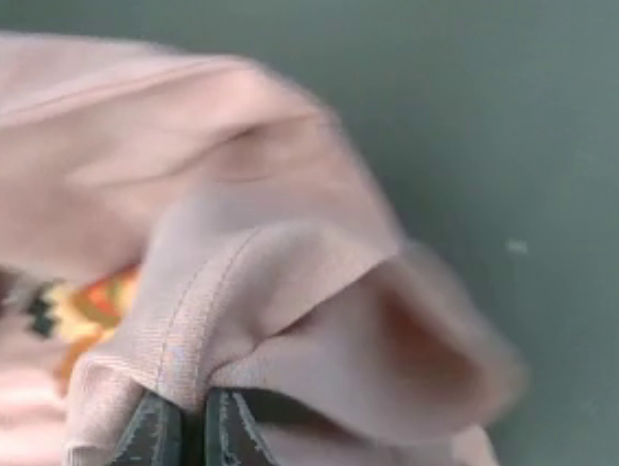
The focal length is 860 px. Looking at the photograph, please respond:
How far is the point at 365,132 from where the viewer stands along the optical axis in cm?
44.5

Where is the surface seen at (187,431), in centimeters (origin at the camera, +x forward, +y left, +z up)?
(12.2, 1.8, -2.9)

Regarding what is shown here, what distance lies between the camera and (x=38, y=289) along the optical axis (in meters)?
0.469

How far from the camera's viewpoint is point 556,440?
0.392 meters

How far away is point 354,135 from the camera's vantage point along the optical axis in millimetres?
446

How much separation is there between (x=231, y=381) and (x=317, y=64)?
0.337 meters

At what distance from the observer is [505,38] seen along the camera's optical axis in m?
0.435

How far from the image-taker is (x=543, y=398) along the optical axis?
15.62 inches

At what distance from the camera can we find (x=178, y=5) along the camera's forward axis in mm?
489

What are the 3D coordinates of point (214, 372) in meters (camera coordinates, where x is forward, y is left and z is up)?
(0.143, 0.016, -0.024)

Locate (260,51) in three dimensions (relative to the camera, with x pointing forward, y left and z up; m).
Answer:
(0.470, 0.028, 0.097)

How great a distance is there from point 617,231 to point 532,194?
0.041 meters

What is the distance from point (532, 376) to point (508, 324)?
1.03 inches

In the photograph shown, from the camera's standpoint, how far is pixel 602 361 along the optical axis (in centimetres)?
39.4

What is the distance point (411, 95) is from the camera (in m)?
0.443
